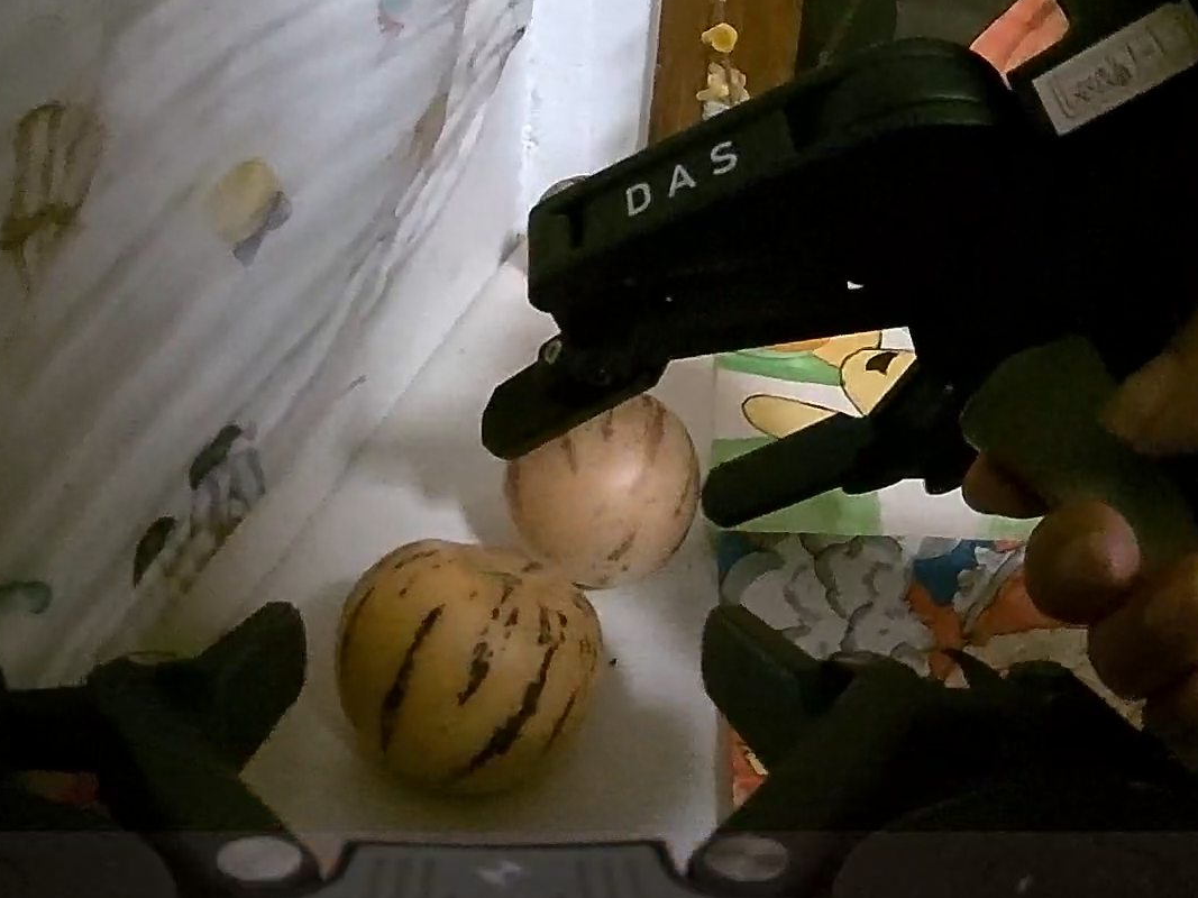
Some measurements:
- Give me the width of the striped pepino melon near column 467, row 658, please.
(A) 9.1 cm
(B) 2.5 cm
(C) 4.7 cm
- C
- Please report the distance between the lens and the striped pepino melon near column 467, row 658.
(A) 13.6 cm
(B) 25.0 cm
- A
